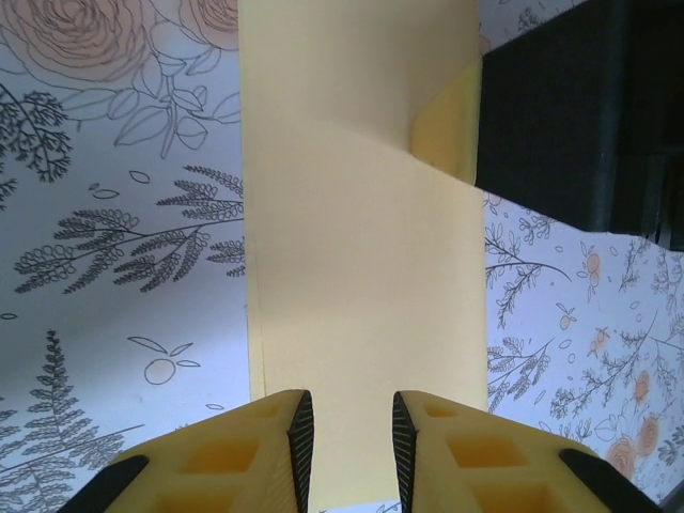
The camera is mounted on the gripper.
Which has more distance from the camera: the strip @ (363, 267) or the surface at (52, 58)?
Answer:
the strip @ (363, 267)
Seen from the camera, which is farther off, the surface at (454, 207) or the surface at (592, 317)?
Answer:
the surface at (592, 317)
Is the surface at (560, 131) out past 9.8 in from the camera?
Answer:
no
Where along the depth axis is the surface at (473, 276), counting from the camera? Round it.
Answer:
8 in
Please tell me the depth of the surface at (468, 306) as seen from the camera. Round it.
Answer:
8 in
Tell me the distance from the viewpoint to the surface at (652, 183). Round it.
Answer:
4 in
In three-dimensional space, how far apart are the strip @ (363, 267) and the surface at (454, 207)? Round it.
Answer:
2 in
